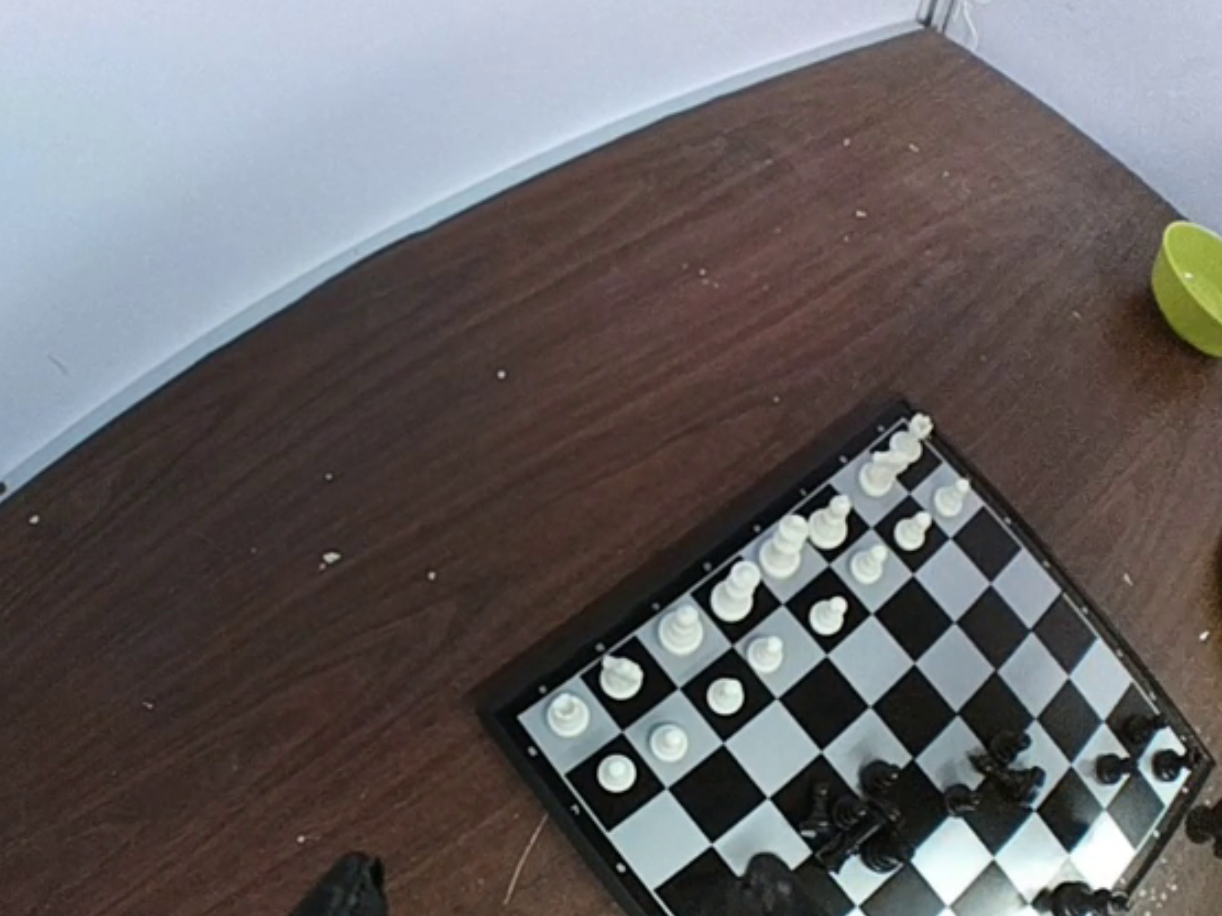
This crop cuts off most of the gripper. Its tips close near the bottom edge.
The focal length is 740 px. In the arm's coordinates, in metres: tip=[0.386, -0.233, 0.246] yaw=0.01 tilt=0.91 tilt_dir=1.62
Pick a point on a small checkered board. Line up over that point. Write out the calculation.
Small checkered board: pixel (974, 641)
Going straight down, the gripper lands at: (585, 874)
Gap right in the image ≈ 0.191 m
Gap up in the image ≈ 0.094 m
Image right, in the arm's axes = (cos(yaw), sin(yaw)) = (cos(0.01), sin(0.01)) = (1.000, 0.010)
Image up, in the arm's axes = (-sin(yaw), cos(yaw)) = (-0.010, 1.000)
Move = gap right · image right + gap up · image up = 0.191 · (1.000, 0.010) + 0.094 · (-0.010, 1.000) = (0.190, 0.096) m
New position = tip + move = (0.386, -0.233) + (0.190, 0.096) = (0.576, -0.137) m
Distance to move = √(0.190² + 0.096²) = 0.213 m
Lined up already (within 0.02 m)? 0.213 ≥ 0.02, so no
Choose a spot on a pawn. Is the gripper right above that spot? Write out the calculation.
Pawn: pixel (910, 531)
Going straight down, the gripper lands at: (585, 874)
Gap right in the image ≈ 0.163 m
Gap up in the image ≈ 0.150 m
Image right, in the arm's axes = (cos(yaw), sin(yaw)) = (cos(0.01), sin(0.01)) = (1.000, 0.010)
Image up, in the arm's axes = (-sin(yaw), cos(yaw)) = (-0.010, 1.000)
Move = gap right · image right + gap up · image up = 0.163 · (1.000, 0.010) + 0.150 · (-0.010, 1.000) = (0.162, 0.152) m
New position = tip + move = (0.386, -0.233) + (0.162, 0.152) = (0.548, -0.081) m
Distance to move = √(0.162² + 0.152²) = 0.222 m
Lined up (within 0.02 m)? 0.222 ≥ 0.02, so no
